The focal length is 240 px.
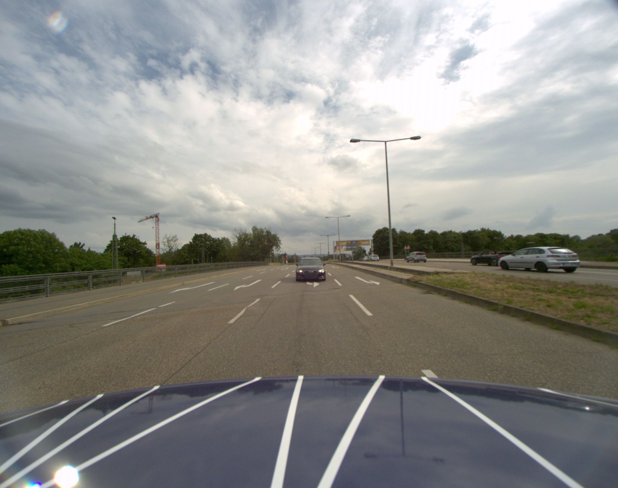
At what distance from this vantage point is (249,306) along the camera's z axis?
8.06 m

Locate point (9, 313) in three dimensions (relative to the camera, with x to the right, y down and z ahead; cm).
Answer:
(-1004, 233, 760)

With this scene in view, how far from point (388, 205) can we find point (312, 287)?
1041 cm

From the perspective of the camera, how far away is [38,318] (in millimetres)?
7033

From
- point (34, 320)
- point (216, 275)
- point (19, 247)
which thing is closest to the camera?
point (34, 320)

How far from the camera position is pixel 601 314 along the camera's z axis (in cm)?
517

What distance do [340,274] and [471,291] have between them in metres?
12.3

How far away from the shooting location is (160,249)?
7312 cm

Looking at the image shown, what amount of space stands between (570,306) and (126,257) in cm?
8991

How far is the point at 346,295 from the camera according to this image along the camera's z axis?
9.99 meters

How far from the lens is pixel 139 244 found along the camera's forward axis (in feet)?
243

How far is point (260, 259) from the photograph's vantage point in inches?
2421

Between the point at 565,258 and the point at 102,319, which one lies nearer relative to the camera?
the point at 102,319

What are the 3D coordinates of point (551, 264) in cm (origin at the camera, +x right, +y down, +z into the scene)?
(1275, 112, 1299)

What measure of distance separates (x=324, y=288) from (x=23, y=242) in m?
73.9

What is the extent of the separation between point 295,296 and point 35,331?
25.0 feet

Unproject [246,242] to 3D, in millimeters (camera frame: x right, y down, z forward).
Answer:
(-17541, -277, 66414)

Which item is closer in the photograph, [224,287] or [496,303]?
[496,303]

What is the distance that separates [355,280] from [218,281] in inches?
393

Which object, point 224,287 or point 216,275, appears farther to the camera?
point 216,275

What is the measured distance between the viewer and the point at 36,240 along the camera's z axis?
2064 inches

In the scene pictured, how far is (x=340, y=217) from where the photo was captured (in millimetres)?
55033

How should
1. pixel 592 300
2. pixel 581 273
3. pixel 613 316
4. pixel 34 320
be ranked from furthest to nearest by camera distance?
1. pixel 581 273
2. pixel 34 320
3. pixel 592 300
4. pixel 613 316
